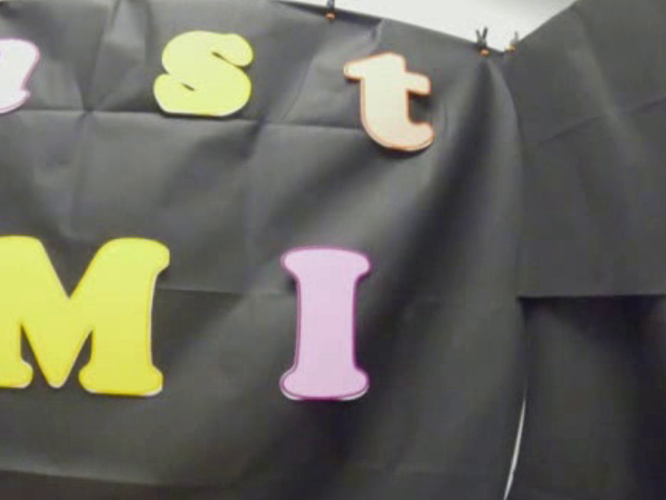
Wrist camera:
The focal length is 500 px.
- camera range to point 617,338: 73.5 cm
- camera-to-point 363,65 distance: 103.0 cm
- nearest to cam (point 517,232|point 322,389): point 322,389
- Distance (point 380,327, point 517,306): 30.0 cm
